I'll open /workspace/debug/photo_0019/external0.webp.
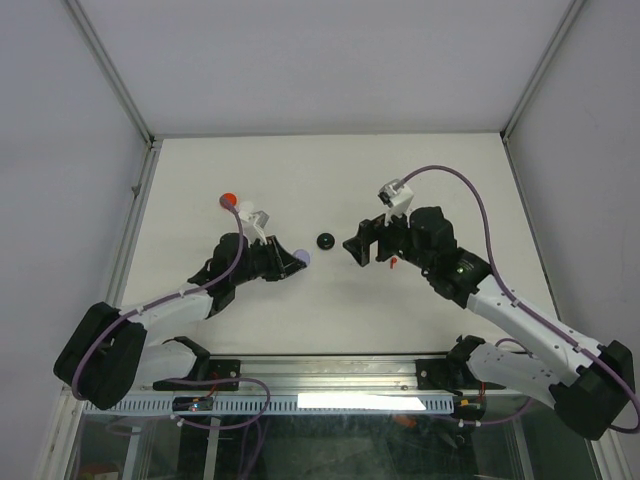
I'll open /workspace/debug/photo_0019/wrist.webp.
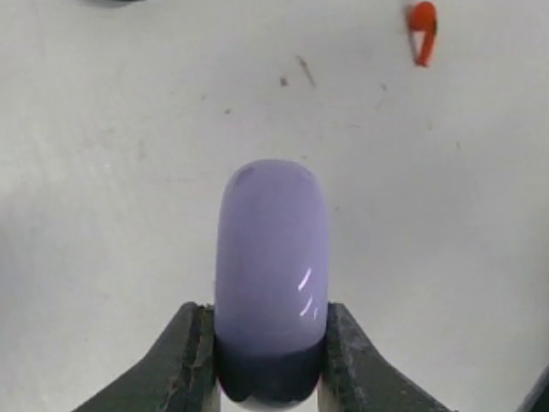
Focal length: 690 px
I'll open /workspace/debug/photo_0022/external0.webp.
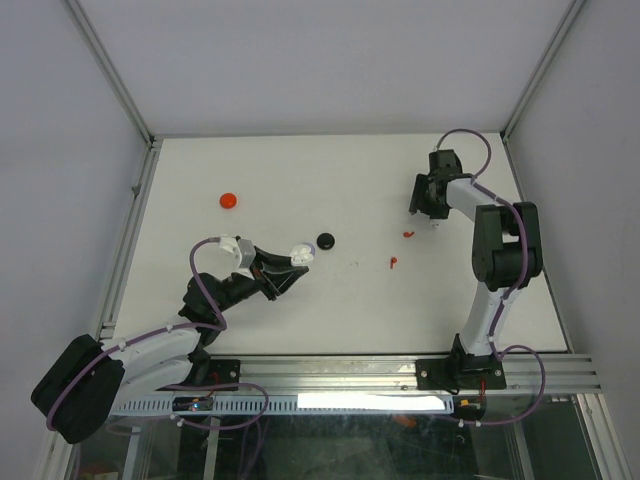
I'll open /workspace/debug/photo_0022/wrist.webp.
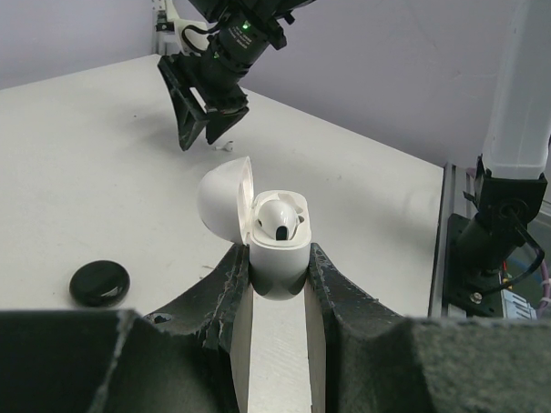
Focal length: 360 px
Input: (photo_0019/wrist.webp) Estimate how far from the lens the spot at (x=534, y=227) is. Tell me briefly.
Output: 45.0 cm or so.
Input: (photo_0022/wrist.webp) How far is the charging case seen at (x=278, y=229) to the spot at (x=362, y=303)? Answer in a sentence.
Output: I get 3.8 cm.
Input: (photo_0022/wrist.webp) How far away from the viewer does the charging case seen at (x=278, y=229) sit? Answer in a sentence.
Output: The charging case seen at (x=278, y=229) sits about 11.2 cm away.
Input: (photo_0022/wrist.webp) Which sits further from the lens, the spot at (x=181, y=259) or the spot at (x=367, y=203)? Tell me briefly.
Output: The spot at (x=367, y=203).
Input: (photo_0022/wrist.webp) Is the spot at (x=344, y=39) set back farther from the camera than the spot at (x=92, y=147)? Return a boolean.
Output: true
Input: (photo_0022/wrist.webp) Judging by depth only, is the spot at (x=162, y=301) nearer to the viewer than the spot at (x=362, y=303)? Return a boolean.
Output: false
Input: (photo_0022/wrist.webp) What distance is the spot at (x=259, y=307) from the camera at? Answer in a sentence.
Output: I'd estimate 35.3 cm.
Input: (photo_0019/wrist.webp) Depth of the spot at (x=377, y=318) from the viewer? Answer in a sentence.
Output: The spot at (x=377, y=318) sits about 31.7 cm away.
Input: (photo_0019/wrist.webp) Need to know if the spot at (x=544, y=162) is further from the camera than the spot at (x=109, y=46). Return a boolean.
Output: true
